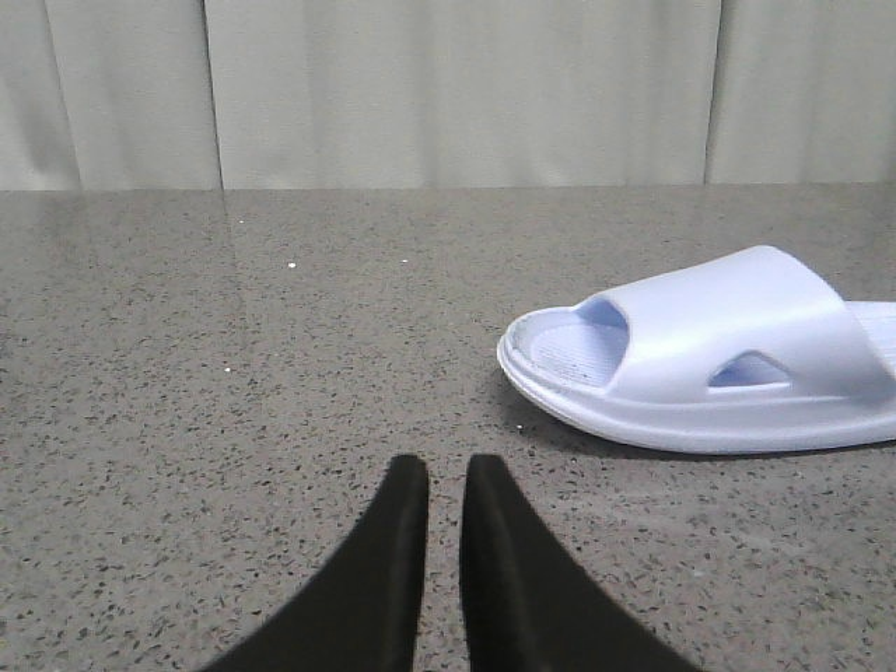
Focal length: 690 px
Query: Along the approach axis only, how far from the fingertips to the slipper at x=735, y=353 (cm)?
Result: roughly 13.3 cm
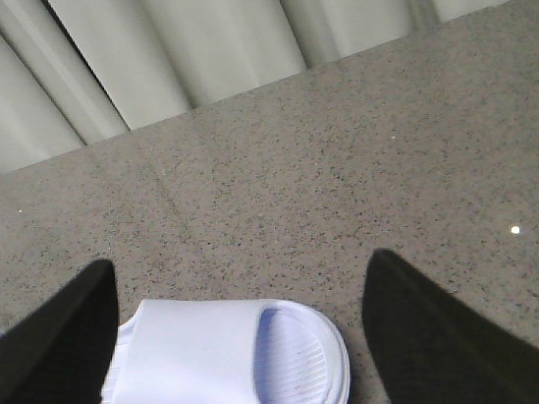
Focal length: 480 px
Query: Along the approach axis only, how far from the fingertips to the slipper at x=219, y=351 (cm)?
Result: roughly 12.1 cm
